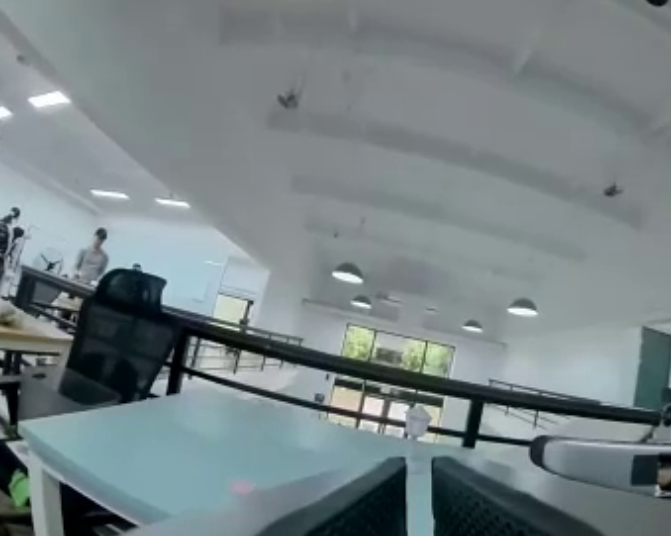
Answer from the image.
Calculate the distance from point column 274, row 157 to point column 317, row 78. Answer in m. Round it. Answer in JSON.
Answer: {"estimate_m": 1.8}
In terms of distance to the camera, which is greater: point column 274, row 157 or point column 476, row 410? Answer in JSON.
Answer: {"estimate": "point column 274, row 157"}
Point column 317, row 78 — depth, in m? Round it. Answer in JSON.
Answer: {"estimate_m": 3.1}
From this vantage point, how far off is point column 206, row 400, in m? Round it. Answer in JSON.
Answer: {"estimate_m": 1.1}
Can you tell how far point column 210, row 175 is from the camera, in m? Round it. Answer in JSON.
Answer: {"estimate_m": 3.6}
